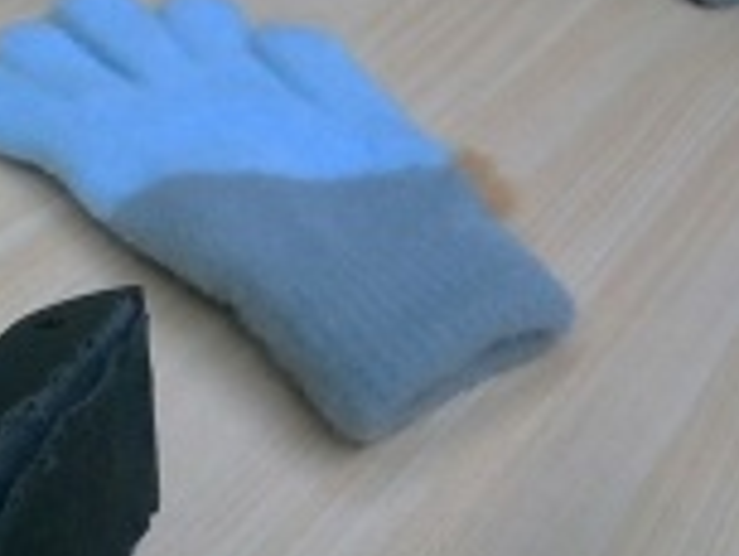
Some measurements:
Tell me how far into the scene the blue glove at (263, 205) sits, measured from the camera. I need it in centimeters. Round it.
Approximately 19 cm
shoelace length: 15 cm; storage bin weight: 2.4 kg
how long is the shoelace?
15 cm
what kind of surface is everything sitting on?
a light wood-grain surface
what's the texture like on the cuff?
it has a ribbed knit texture.
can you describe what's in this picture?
a blue and grey knit glove is lying on a pale wood-grain surface, with a dark object poking in at the lower left.
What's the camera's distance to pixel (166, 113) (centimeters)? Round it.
Approximately 22 cm
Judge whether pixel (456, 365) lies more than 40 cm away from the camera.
No
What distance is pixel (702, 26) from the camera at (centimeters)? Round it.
Approximately 30 cm
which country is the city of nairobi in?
nairobi is in kenya.
